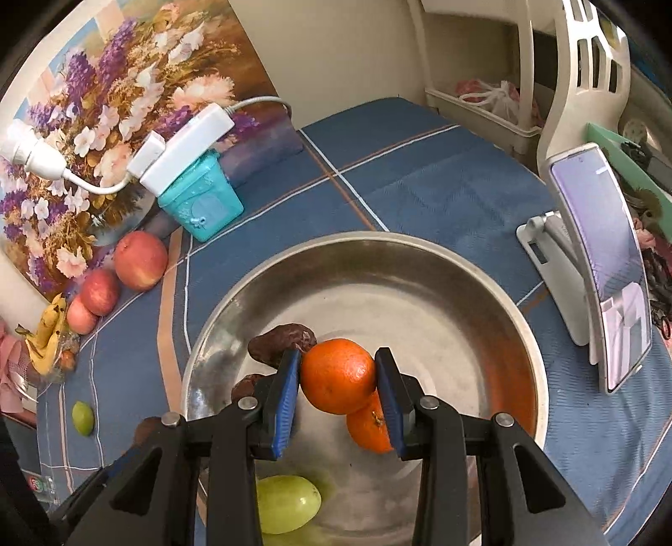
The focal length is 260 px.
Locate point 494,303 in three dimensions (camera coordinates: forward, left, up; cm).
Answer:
(12.3, -8.8, -0.8)

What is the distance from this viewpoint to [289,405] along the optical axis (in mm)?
88

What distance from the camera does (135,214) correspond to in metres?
0.275

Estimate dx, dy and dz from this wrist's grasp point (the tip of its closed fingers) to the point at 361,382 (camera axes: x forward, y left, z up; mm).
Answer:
(-28, -10, -2)

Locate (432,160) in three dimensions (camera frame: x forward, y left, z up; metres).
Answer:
(0.232, -0.102, 0.133)

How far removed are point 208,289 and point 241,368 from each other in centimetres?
9.2

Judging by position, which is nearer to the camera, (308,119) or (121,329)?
(121,329)

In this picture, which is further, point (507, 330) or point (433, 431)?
point (507, 330)

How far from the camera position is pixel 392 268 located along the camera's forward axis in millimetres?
167

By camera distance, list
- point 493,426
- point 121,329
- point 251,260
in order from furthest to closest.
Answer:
1. point 121,329
2. point 251,260
3. point 493,426

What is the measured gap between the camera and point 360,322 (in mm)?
172

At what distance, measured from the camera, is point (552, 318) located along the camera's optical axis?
0.130m

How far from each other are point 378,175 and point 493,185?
116 mm

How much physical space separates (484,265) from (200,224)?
0.277 metres

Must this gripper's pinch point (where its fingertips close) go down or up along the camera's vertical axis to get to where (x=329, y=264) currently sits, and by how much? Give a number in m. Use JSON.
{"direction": "up", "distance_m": 0.053}

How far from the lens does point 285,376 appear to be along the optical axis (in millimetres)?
93

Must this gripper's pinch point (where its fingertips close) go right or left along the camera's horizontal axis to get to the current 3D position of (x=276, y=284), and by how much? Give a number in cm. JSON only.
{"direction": "left", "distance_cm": 4.3}

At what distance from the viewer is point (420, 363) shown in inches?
5.85

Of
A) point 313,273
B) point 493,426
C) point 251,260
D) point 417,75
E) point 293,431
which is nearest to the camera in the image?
point 493,426

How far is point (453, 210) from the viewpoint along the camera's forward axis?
19.4 cm

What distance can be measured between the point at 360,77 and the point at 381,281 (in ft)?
1.167

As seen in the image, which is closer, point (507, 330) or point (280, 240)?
point (507, 330)

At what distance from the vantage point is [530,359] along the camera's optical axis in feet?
0.329

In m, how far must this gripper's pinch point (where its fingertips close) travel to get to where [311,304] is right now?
0.064

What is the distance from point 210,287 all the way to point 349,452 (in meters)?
0.186

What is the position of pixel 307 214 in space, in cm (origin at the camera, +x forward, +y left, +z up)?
(23.8, 2.6, 7.1)

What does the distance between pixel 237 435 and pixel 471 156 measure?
0.979ft
